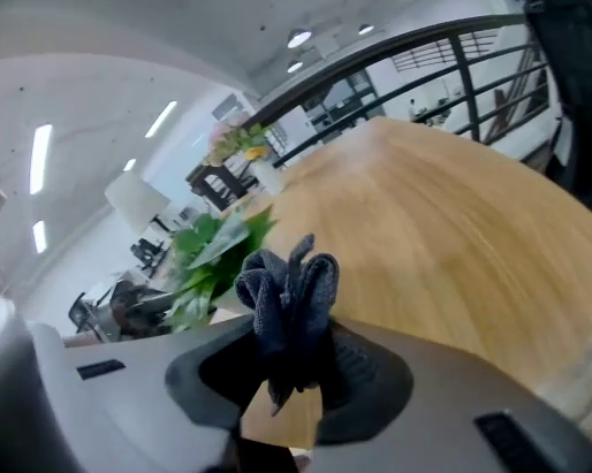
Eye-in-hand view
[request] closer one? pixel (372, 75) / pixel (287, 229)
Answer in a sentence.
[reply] It's pixel (287, 229).
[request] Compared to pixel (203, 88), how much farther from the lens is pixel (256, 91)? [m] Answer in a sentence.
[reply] The gap is 1.04 m.
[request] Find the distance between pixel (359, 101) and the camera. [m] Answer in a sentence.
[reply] I'd estimate 5.80 m.
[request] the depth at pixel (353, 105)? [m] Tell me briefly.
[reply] Looks like 5.86 m.
